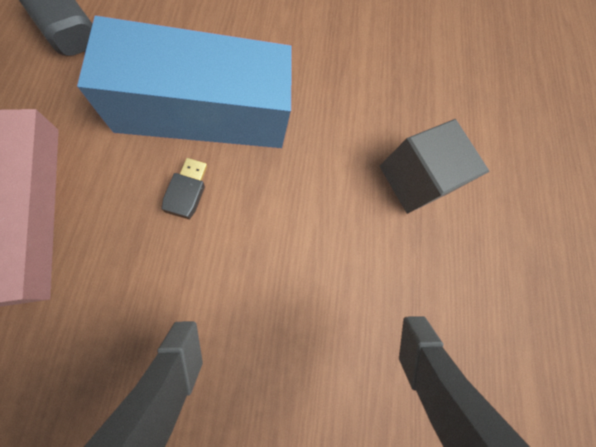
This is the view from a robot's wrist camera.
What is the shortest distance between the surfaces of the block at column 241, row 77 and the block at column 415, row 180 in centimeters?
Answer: Around 6.9 centimetres.
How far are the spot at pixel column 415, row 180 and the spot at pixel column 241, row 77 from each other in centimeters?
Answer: Around 11.6 centimetres.
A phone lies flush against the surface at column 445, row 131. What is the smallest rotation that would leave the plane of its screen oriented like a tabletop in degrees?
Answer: Around 0°.
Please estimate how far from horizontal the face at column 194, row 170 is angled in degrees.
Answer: Around 0°.
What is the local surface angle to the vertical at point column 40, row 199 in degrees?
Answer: Around 0°.
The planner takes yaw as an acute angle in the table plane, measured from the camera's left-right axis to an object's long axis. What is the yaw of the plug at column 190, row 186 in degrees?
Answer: Around 76°.
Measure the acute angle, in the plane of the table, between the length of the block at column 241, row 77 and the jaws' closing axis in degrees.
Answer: Around 1°.
